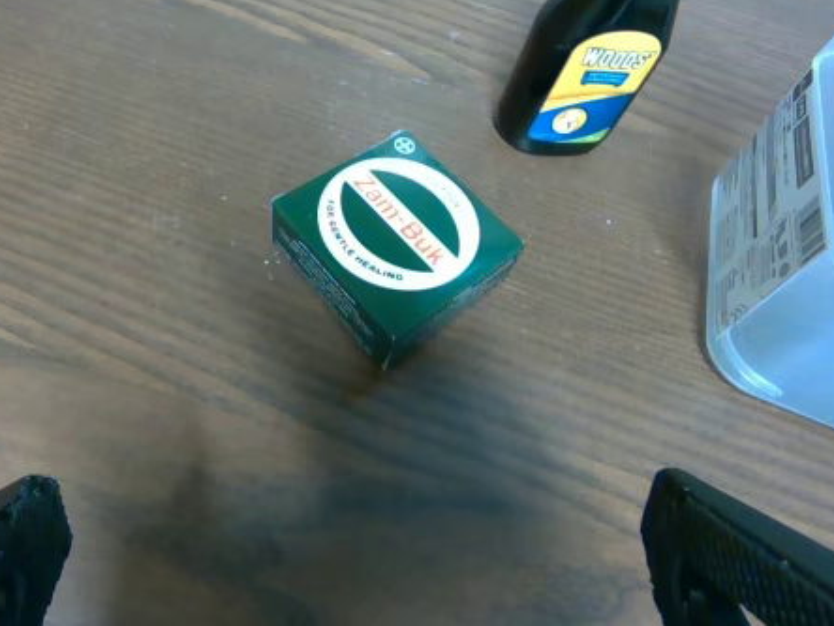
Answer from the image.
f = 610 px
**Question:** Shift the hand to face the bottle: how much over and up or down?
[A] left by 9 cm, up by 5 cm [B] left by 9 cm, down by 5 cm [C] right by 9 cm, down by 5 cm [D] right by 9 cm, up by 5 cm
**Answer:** D

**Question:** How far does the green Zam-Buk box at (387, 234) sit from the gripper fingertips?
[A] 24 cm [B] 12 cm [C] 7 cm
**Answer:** B

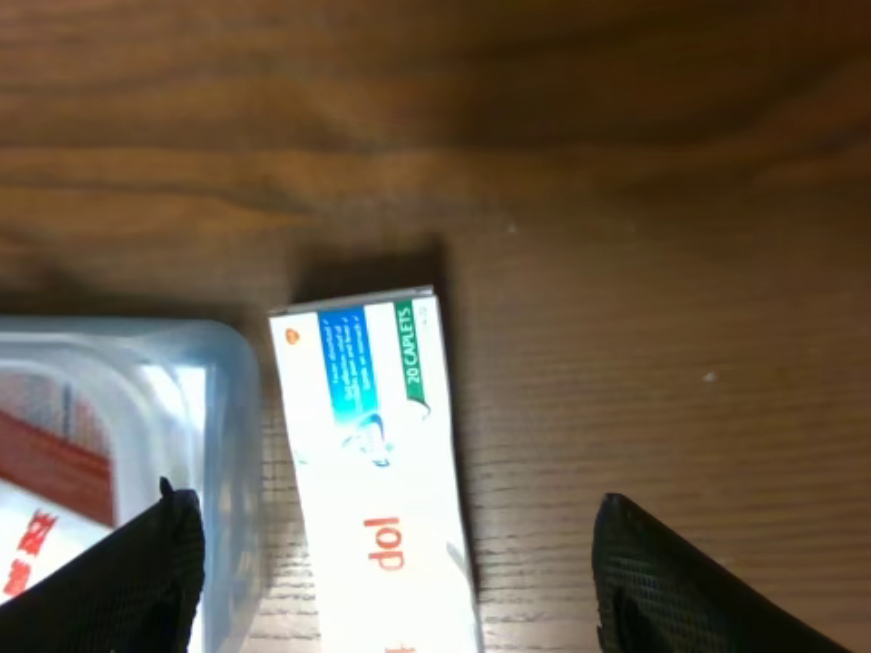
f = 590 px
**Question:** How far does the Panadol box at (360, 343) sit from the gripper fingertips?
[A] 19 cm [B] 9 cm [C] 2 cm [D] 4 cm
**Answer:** B

